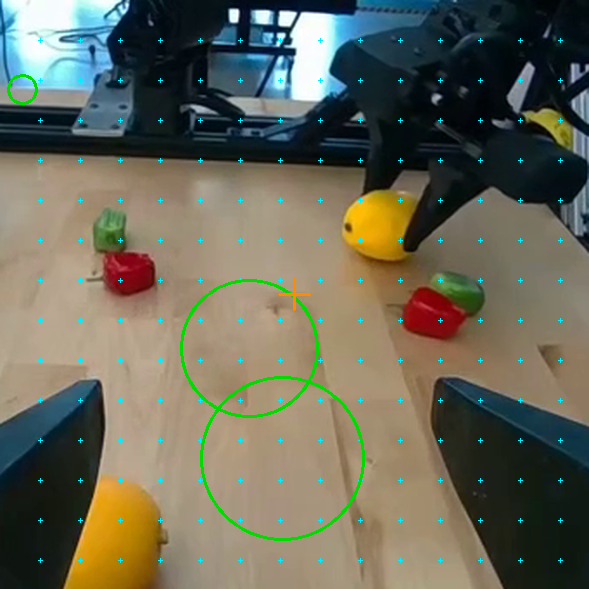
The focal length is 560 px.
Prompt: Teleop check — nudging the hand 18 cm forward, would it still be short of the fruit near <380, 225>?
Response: Yes

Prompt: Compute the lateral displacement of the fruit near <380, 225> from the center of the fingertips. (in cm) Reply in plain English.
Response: Lining my fingers up with the fruit near <380, 225> takes a sideways move of 10.7 cm right.

